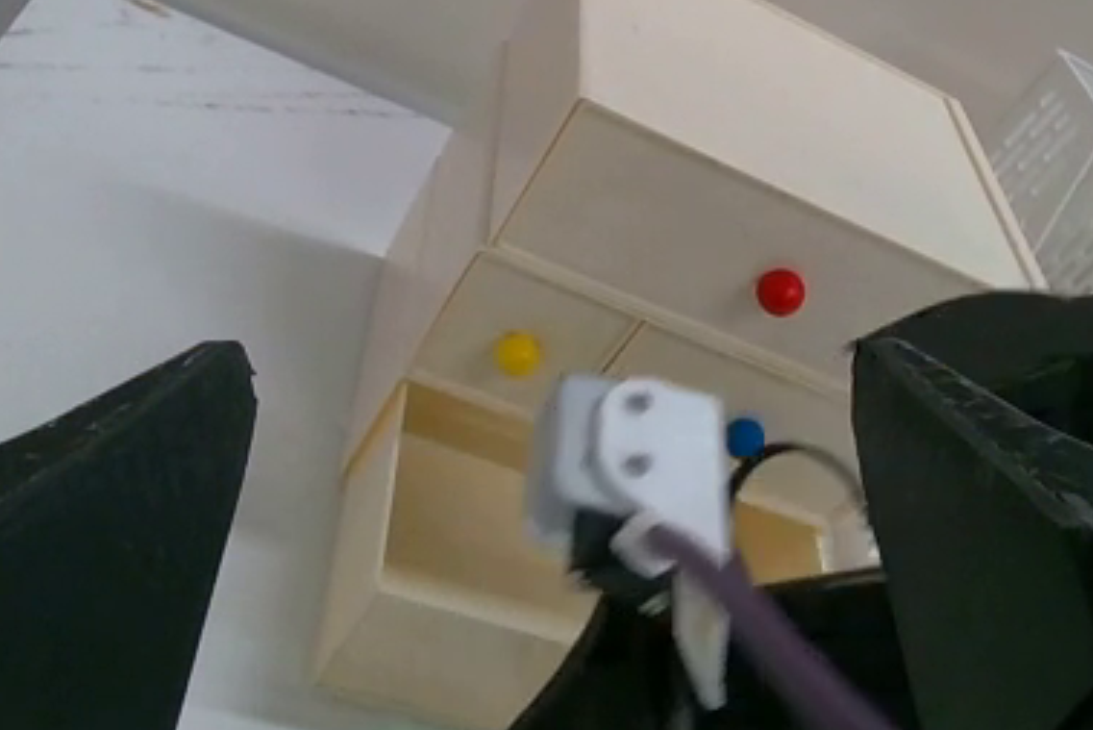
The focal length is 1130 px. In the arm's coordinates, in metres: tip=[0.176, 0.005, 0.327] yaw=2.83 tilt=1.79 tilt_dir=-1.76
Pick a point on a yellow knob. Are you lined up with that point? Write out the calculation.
Yellow knob: pixel (517, 353)
Going straight down, the gripper lands: below the image
Error right in the image ~ 0.080 m
Error up in the image ~ 0.237 m
Image right, in the arm's axes = (cos(yaw), sin(yaw)) = (cos(2.83), sin(2.83)) = (-0.952, 0.307)
Image up, in the arm's axes = (-sin(yaw), cos(yaw)) = (-0.307, -0.952)
Move = error right * image right + error up * image up = 0.080 * (-0.952, 0.307) + 0.237 * (-0.307, -0.952) = (-0.149, -0.201) m
Target = tip + move = (0.176, 0.005) + (-0.149, -0.201) = (0.027, -0.196) m
Length of the move = sqrt((-0.149)**2 + (-0.201)**2) = 0.250 m
Lined up (within 0.02 m)? 0.250 >= 0.02, so no
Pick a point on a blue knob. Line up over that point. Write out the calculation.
Blue knob: pixel (757, 442)
Going straight down, the gripper lands: below the image
Error right in the image ~ 0.198 m
Error up in the image ~ 0.239 m
Image right, in the arm's axes = (cos(yaw), sin(yaw)) = (cos(2.83), sin(2.83)) = (-0.952, 0.307)
Image up, in the arm's axes = (-sin(yaw), cos(yaw)) = (-0.307, -0.952)
Move = error right * image right + error up * image up = 0.198 * (-0.952, 0.307) + 0.239 * (-0.307, -0.952) = (-0.262, -0.167) m
Target = tip + move = (0.176, 0.005) + (-0.262, -0.167) = (-0.086, -0.162) m
Length of the move = sqrt((-0.262)**2 + (-0.167)**2) = 0.311 m
Lined up to begin with (within 0.02 m)? 0.311 >= 0.02, so no
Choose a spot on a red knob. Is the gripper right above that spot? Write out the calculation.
Red knob: pixel (782, 284)
Going straight down, the gripper lands: below the image
Error right in the image ~ 0.156 m
Error up in the image ~ 0.237 m
Image right, in the arm's axes = (cos(yaw), sin(yaw)) = (cos(2.83), sin(2.83)) = (-0.952, 0.307)
Image up, in the arm's axes = (-sin(yaw), cos(yaw)) = (-0.307, -0.952)
Move = error right * image right + error up * image up = 0.156 * (-0.952, 0.307) + 0.237 * (-0.307, -0.952) = (-0.221, -0.178) m
Target = tip + move = (0.176, 0.005) + (-0.221, -0.178) = (-0.045, -0.173) m
Length of the move = sqrt((-0.221)**2 + (-0.178)**2) = 0.284 m
Lined up (within 0.02 m)? 0.284 >= 0.02, so no
